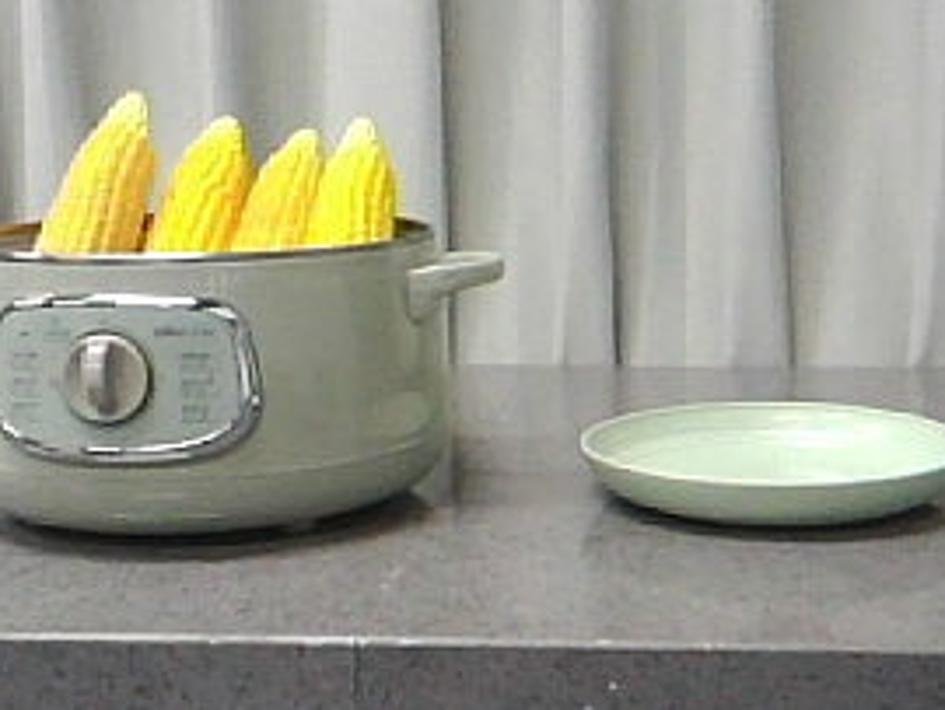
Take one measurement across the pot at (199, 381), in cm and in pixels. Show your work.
Actual size: about 12.0 cm
Opposite edges: (199, 255), (201, 528)
Size in the image = sqrt((201 - 199)^2 + (528 - 255)^2) = 273 px
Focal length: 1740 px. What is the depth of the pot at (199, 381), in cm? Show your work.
Distance from the camera = focal length * actual size / size in the image = 1740 * 12.0 / 273 = 76.5 cm
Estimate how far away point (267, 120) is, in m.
1.257
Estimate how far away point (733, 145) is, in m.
1.225
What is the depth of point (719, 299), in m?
1.259
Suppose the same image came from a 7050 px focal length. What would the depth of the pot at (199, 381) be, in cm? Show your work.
Distance from the camera = focal length * actual size / size in the image = 7050 * 12.0 / 273 = 309.9 cm
